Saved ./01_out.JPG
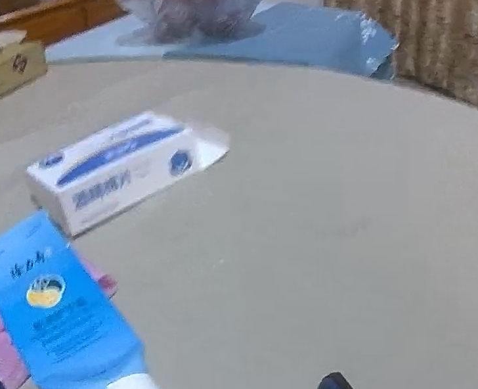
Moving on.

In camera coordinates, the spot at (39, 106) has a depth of forty-two centimetres.
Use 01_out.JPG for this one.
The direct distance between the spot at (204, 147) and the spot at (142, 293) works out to thirteen centimetres.
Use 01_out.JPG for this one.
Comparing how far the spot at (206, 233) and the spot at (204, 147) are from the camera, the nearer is the spot at (206, 233).
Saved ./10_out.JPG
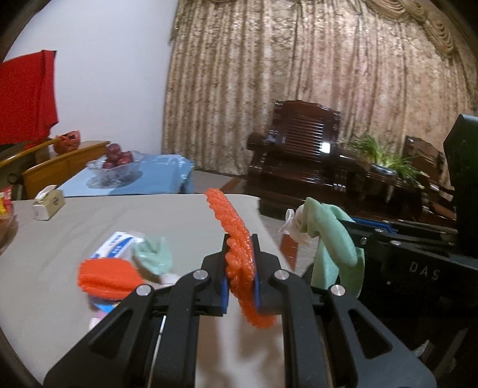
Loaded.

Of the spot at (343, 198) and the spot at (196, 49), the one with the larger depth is the spot at (196, 49).
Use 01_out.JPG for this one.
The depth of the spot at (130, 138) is twenty-five centimetres.
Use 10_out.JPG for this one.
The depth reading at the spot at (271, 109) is one hundred eighty-seven centimetres.
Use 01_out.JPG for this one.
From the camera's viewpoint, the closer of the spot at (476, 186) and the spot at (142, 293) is the spot at (142, 293).
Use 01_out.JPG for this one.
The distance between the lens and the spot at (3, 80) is forty-eight centimetres.
